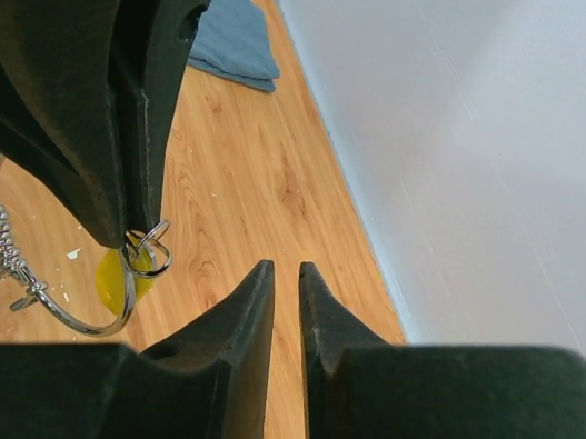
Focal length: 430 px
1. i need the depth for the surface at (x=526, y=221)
About 607 mm
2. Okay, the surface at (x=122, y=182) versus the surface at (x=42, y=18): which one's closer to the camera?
The surface at (x=42, y=18)
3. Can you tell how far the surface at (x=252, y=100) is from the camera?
About 695 mm
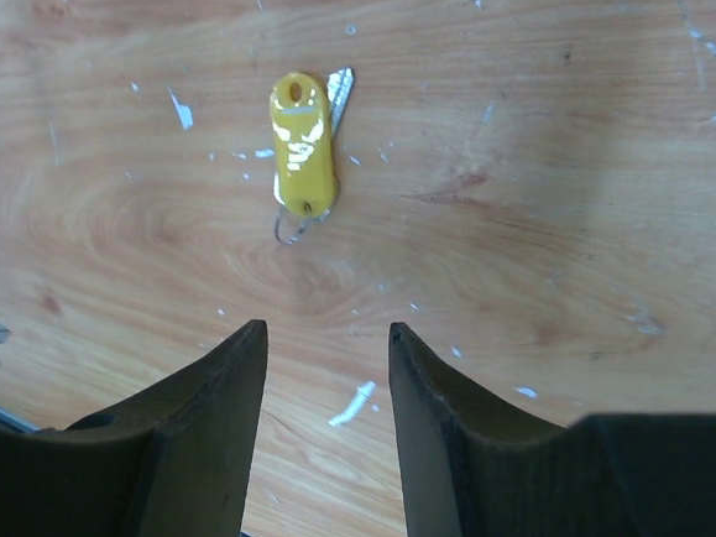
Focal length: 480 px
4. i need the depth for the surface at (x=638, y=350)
About 141 mm
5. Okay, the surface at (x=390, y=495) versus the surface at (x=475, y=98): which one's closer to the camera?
The surface at (x=475, y=98)
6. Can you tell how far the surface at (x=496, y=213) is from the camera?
About 148 mm
